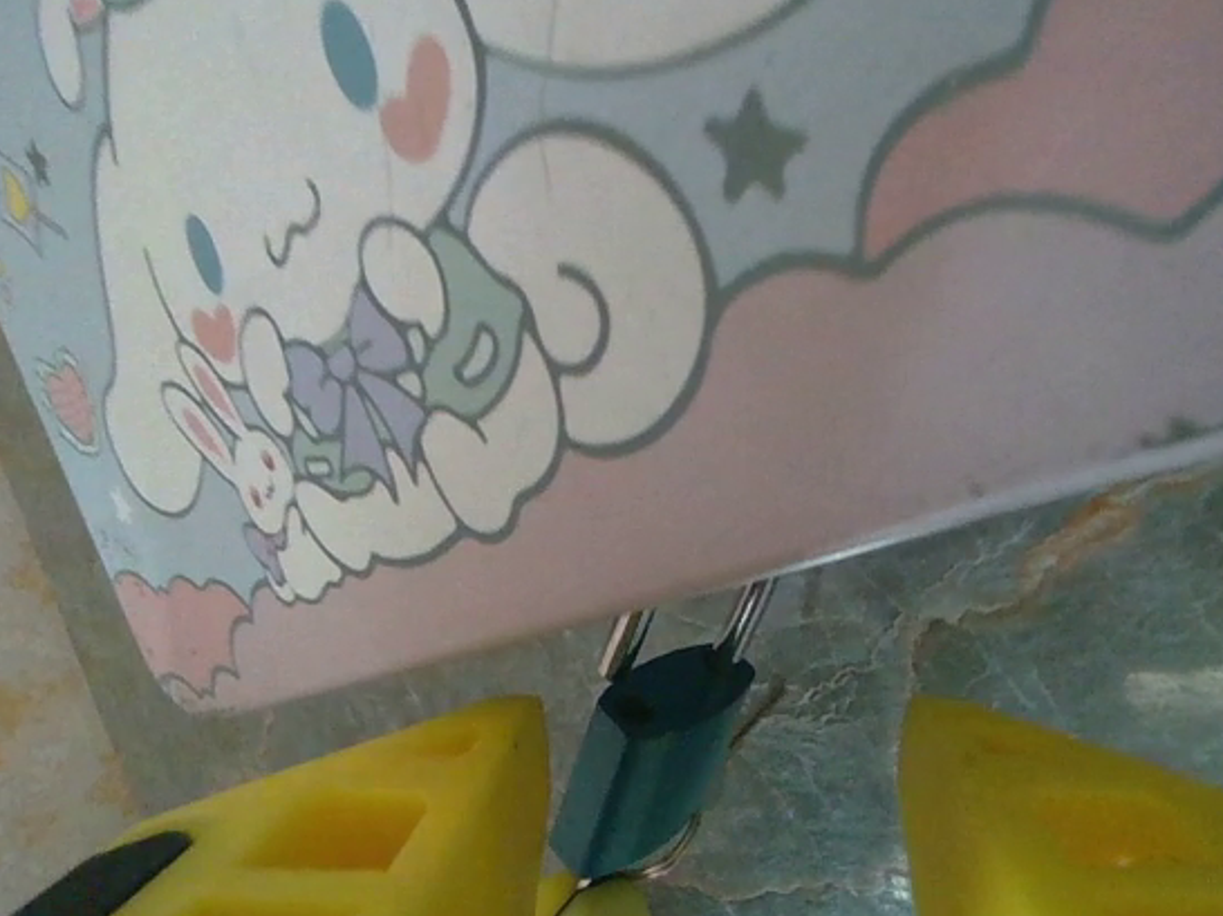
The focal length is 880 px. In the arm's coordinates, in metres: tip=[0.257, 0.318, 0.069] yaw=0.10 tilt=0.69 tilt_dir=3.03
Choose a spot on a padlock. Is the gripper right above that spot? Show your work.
Padlock: at (652, 753)
Where the gripper would land: (941, 560)
Error right in the image ≈ -0.010 m
Error up in the image ≈ -0.007 m
Image right, in the arm's axes = (cos(yaw), sin(yaw)) = (cos(0.10), sin(0.10)) = (0.995, 0.100)
Image up, in the arm's axes = (-sin(yaw), cos(yaw)) = (-0.100, 0.995)
Move = error right × image right + error up × image up = -0.010 × (0.995, 0.100) + (-0.007) × (-0.100, 0.995) = (-0.009, -0.008) m
Target = tip + move = (0.257, 0.318) + (-0.009, -0.008) = (0.248, 0.310) m
Length of the move = √((-0.009)² + (-0.008)²) = 0.012 m
Lined up (within 0.02 m)? 0.012 < 0.02, so yes
